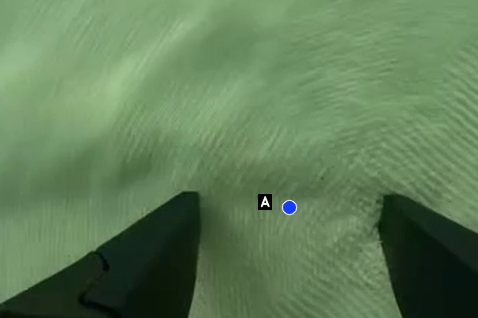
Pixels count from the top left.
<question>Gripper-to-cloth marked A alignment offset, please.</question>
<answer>left: 0.3 cm, up: 0.7 cm</answer>
